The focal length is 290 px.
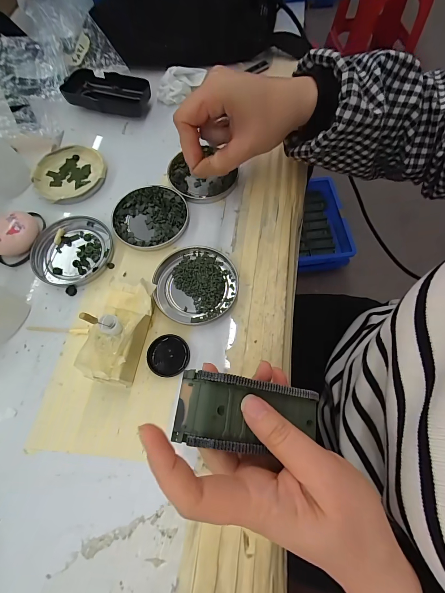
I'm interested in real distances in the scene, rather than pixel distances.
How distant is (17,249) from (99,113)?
0.21 meters

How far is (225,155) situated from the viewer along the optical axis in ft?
0.86

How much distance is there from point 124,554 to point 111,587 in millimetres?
19

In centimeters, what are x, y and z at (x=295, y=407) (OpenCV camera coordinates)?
(5.1, 7.7, 20.1)

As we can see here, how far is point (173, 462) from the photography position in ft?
0.47

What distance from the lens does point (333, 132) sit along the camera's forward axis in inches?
9.91

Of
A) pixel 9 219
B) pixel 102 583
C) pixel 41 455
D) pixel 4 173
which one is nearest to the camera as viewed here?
pixel 102 583

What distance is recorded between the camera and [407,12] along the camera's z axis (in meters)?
1.54

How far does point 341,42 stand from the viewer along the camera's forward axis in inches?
70.38

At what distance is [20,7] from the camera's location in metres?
0.49

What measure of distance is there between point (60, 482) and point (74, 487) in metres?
0.01

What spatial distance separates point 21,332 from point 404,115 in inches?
16.18

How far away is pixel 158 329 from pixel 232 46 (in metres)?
0.44

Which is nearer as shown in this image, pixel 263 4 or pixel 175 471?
pixel 175 471

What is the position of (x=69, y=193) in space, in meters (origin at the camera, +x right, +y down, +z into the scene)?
(-0.173, -0.117, 0.328)

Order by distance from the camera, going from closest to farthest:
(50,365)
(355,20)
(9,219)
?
(50,365), (9,219), (355,20)

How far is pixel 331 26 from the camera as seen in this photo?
167.5 cm

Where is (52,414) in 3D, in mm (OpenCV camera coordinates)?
(-140, 97, 240)

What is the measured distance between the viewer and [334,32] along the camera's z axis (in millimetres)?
1729

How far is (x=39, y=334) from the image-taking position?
0.870 ft

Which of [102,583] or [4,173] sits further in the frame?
[4,173]

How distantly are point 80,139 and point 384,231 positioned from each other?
114.4cm
